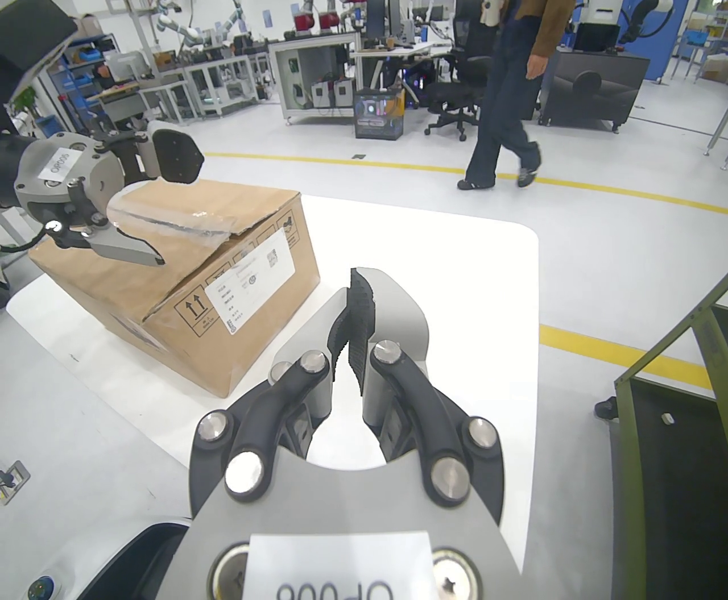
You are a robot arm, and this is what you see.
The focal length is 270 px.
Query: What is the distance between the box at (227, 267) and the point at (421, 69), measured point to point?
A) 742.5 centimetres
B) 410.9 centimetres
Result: B)
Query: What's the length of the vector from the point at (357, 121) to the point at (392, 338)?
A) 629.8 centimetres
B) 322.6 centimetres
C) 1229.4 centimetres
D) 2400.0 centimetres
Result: B)
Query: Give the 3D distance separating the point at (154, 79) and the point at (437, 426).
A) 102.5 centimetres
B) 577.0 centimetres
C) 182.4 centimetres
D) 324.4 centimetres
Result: B)
